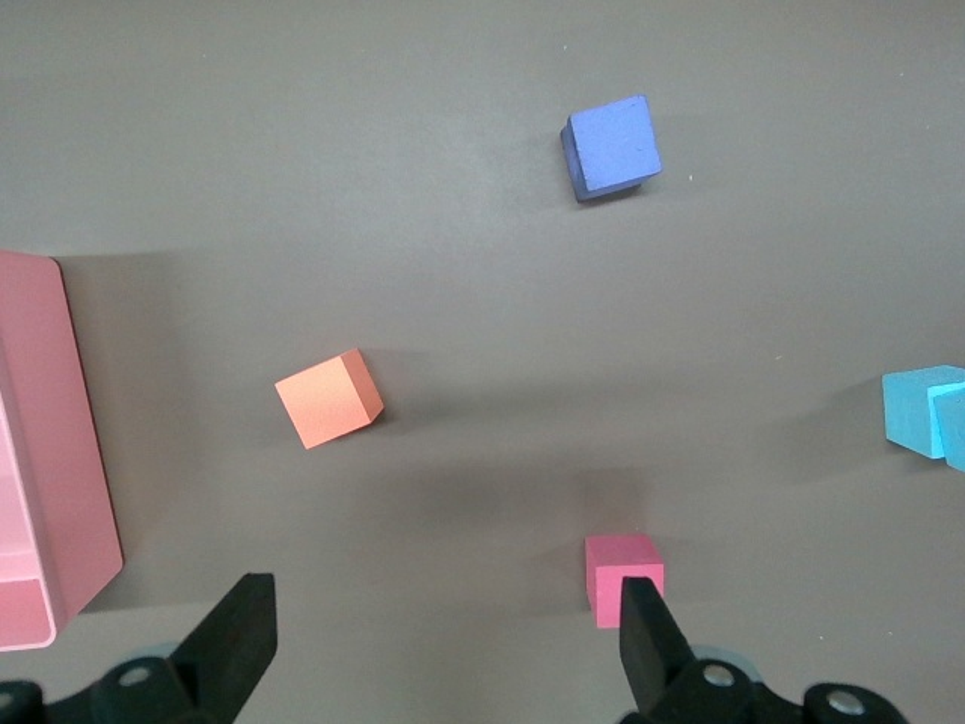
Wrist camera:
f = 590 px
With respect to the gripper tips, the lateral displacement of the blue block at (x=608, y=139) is 4.0 inches to the right.
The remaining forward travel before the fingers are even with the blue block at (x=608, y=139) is 11.6 inches.
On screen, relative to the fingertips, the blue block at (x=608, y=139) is higher.
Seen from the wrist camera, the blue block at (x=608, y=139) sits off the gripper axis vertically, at 8.3 inches up.
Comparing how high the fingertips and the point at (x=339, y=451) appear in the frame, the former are lower.
